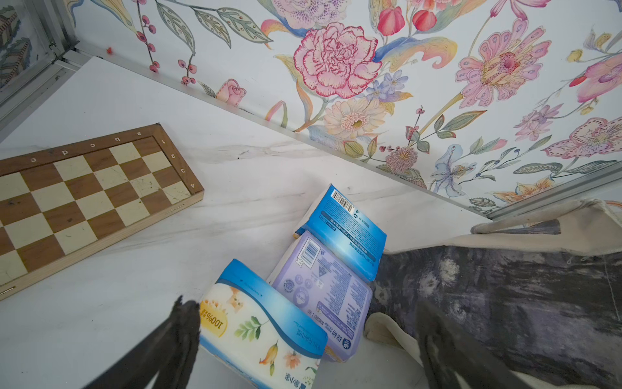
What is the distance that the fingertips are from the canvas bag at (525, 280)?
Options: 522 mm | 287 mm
287 mm

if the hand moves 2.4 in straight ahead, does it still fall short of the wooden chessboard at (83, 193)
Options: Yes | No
Yes

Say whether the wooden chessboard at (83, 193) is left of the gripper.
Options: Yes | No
Yes

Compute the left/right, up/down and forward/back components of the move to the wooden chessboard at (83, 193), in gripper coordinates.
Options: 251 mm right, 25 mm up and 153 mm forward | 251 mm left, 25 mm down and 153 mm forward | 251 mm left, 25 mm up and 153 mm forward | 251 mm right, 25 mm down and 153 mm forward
251 mm left, 25 mm down and 153 mm forward

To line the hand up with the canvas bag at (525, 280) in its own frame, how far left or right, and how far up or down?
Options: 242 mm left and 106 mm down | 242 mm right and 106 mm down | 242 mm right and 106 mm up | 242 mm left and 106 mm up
242 mm right and 106 mm down

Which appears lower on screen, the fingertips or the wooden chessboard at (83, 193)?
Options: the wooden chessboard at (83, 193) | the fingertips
the fingertips

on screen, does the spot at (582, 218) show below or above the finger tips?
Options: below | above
above

